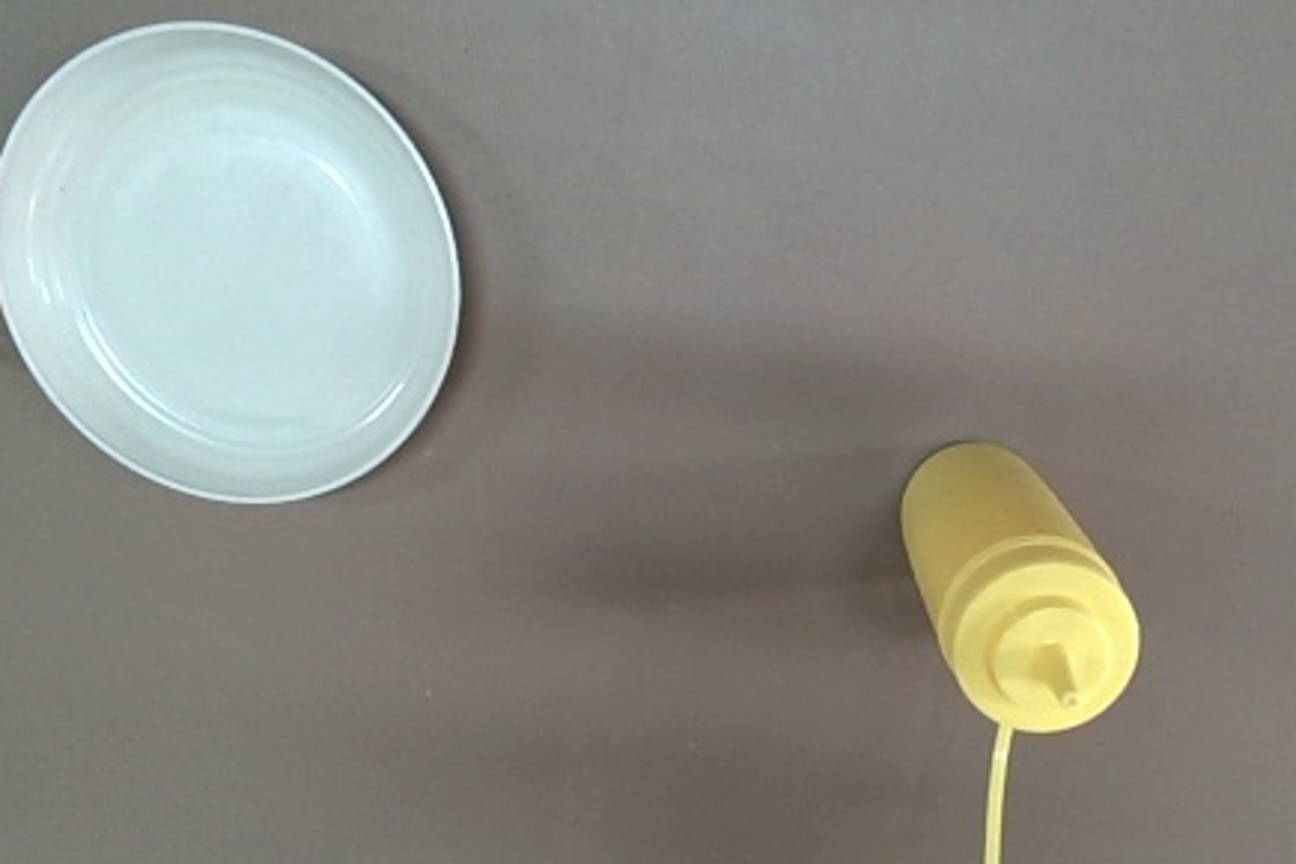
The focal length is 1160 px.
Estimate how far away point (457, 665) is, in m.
0.562
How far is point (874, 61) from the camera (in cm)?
47.6
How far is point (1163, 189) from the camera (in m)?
0.490
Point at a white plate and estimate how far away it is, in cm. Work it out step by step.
Location: (227, 242)
Edges: (224, 25), (224, 499)
Size in pixels = 499 - 25 = 474 px
Actual size ≈ 20.0 cm
Distance = focal length * actual size / size in pixels = 1160 * 20.0 / 474 = 48.9 cm
